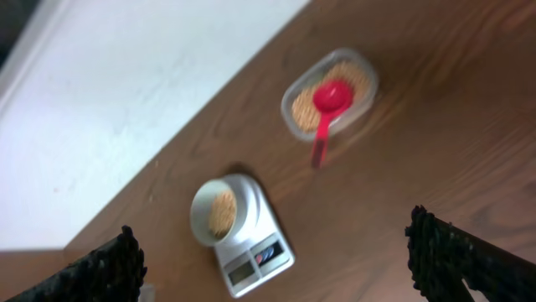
**The scale at x=254, y=252 — how wide is it in reality, in cm? Round it. Spell it out.**
twelve centimetres

**How long is the scale at x=254, y=252 physically, in cm? Round it. Spell it out.**
twenty-one centimetres

